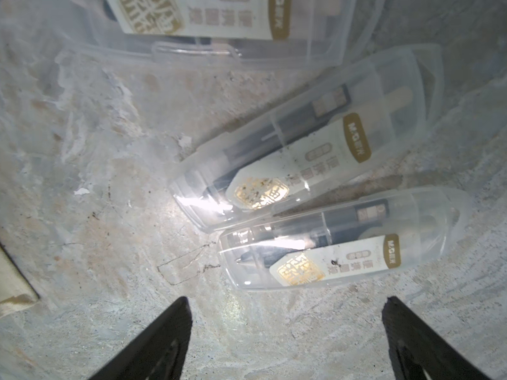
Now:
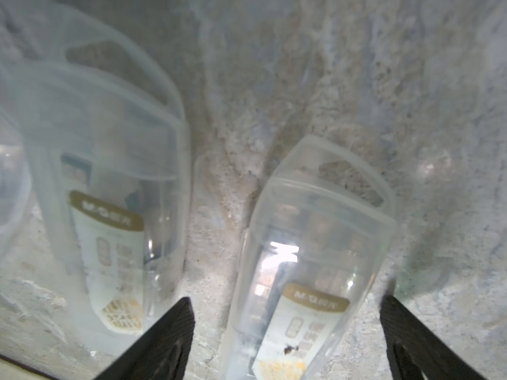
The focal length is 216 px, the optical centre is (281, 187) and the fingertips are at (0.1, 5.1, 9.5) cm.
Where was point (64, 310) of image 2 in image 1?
[123, 138]
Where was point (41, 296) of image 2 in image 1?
[115, 109]
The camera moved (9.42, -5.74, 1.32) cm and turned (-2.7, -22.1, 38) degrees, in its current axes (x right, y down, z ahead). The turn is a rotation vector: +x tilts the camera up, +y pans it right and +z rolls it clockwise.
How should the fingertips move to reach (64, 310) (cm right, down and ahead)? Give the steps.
In image 1: (123, 138)
Lens distortion: small
With the camera's turn undone = (123, 138) rotated by (2.7, 22.1, -38) degrees = (222, 203)
Disparity in x = 222 - 64 = 158 px
Pixels from centre = 222 - 281 = -59 px
Depth = (focal length * move right - pixels from centre * move ahead) / disparity = (216 * 9.42 - (-59) * 1.32) / 158 = (2034.72 - (-77.88)) / 158 = 2112.6 / 158 = 13.4 cm
Right of the camera ≈ -13.6 cm
Down from the camera ≈ 7.1 cm
Offset = (right, down, depth) - fingertips = (-13.6, 7.1, 13.4) - (0.1, 5.1, 9.5) = (-13.7, 2.0, 3.9) cm
If I closed now, would that point be between the fingertips? no
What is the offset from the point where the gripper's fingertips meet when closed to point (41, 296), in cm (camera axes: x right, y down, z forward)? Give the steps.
In image 1: (115, 109)
Lens distortion: small
With the camera's turn undone = (115, 109) rotated by (2.7, 22.1, -38) degrees = (204, 188)
Disparity in x = 204 - 41 = 163 px
Pixels from centre = 204 - 281 = -77 px
Depth = (focal length * move right - pixels from centre * move ahead) / disparity = (216 * 9.42 - (-77) * 1.32) / 163 = (2034.72 - (-101.64)) / 163 = 2136.36 / 163 = 13.1 cm
Right of the camera ≈ -14.7 cm
Down from the camera ≈ 6.2 cm
Offset = (right, down, depth) - fingertips = (-14.7, 6.2, 13.1) - (0.1, 5.1, 9.5) = (-14.8, 1.1, 3.6) cm
If I closed now, would that point be between the fingertips? no
